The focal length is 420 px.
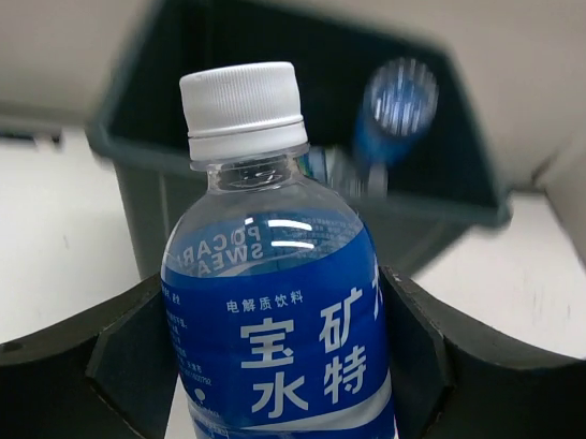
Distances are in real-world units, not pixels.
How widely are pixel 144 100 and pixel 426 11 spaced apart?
0.49 metres

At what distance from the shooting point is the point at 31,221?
59.2 cm

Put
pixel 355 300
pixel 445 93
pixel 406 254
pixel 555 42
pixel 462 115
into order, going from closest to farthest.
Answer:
pixel 355 300 → pixel 406 254 → pixel 462 115 → pixel 445 93 → pixel 555 42

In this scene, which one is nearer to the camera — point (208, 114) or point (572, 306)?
point (208, 114)

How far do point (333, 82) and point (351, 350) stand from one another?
457mm

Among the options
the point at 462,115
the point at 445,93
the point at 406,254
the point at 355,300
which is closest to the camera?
the point at 355,300

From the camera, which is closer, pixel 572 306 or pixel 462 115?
pixel 462 115

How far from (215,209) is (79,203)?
59.8 cm

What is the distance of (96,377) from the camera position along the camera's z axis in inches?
2.89

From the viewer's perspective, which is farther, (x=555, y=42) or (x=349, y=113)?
(x=555, y=42)

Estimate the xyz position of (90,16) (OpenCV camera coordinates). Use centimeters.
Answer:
(-28.9, -29.0, 60.5)

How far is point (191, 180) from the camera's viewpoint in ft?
0.93

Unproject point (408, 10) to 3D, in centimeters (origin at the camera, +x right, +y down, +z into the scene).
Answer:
(17.6, -31.9, 64.0)

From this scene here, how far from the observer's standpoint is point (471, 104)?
1.337 ft

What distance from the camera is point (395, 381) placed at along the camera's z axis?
0.11 m

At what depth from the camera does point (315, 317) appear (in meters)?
0.10

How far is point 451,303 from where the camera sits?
686 millimetres

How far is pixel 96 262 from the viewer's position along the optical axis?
58.0cm

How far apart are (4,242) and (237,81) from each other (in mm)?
598

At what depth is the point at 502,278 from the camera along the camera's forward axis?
2.448ft

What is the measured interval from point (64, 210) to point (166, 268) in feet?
1.93

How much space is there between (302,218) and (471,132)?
33.4 centimetres

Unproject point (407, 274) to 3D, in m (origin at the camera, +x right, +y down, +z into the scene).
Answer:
(0.111, 0.053, 0.406)
